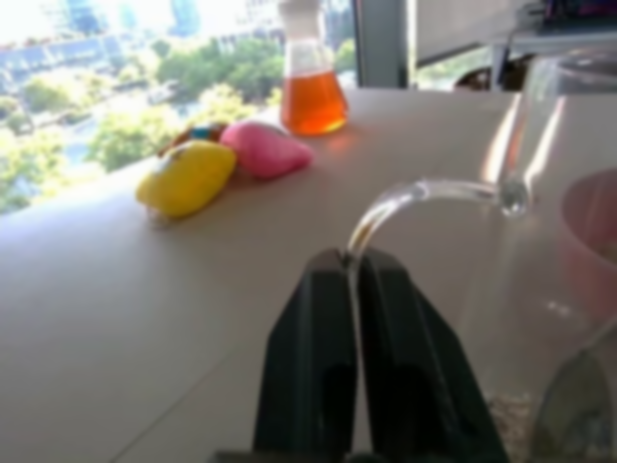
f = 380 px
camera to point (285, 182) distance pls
Depth: 0.434 m.
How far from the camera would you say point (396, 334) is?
I'd say 0.065 m.
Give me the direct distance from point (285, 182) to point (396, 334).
They're about 0.379 m apart.
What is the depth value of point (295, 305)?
That's 0.073 m.
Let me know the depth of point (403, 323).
Roughly 0.067 m from the viewpoint.
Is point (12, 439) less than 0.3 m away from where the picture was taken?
yep
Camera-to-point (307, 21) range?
0.482 m.
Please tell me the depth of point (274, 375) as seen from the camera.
0.062 m or so.
